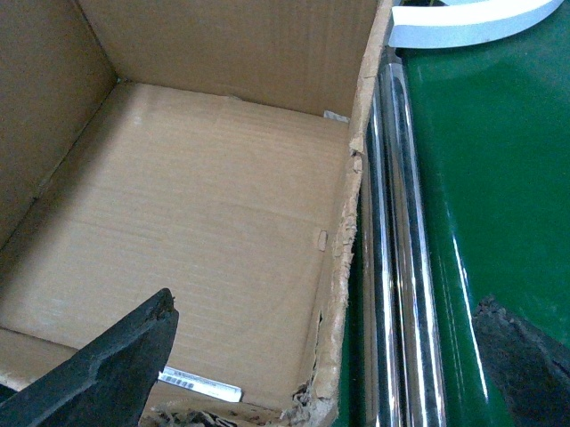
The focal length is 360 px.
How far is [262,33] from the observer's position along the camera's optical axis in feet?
1.08

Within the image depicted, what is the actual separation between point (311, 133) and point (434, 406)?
0.940 ft

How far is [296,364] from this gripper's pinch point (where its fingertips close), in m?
0.21

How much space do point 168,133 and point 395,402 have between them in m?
0.35

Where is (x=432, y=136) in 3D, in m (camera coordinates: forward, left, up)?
(0.411, -0.165, 0.099)

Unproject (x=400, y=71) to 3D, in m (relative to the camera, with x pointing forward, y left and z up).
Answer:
(0.458, -0.143, 0.194)

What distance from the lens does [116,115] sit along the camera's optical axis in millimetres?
413

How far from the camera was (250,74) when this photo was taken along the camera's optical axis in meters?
0.38

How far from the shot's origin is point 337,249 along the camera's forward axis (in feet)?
0.39

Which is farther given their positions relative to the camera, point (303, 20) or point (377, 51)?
point (303, 20)

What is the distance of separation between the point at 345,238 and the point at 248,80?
0.32 metres

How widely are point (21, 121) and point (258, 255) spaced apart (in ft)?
0.83

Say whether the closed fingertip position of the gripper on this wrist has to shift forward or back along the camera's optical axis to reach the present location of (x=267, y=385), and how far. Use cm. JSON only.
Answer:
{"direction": "forward", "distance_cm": 17.9}

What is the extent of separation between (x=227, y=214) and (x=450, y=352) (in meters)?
0.24

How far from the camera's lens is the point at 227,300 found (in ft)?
1.02

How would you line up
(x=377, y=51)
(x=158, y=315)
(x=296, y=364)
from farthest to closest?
(x=296, y=364) → (x=377, y=51) → (x=158, y=315)

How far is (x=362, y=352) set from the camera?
305mm

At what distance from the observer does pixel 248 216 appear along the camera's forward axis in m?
0.35

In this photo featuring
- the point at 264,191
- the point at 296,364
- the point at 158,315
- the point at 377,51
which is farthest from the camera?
the point at 264,191

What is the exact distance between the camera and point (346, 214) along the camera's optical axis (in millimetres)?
123

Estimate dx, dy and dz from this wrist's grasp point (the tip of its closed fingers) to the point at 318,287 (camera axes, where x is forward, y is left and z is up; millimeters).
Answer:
(195, -15, -32)

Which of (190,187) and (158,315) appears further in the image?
(190,187)

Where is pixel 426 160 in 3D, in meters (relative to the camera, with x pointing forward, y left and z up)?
(0.395, -0.152, 0.068)

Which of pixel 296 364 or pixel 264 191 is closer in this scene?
pixel 296 364

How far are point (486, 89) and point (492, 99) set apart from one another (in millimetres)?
18

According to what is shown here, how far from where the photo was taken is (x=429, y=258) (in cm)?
34.6

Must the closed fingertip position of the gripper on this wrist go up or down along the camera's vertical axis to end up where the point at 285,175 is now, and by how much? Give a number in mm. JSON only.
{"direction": "up", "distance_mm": 71}
